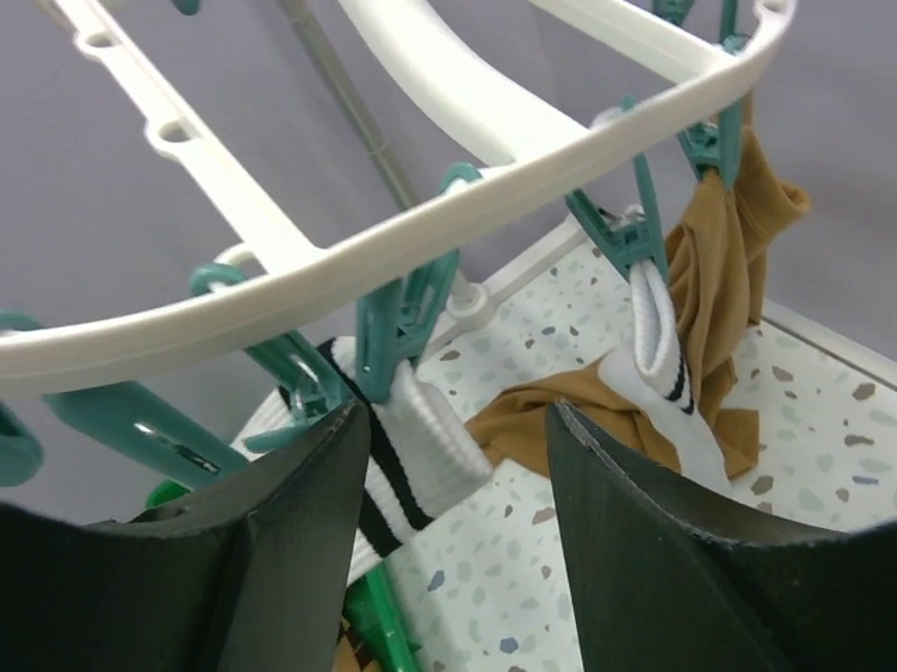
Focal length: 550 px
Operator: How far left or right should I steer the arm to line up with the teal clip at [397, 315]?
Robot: The side-to-side move that centers the gripper on the teal clip at [397, 315] is 1.6 cm to the left.
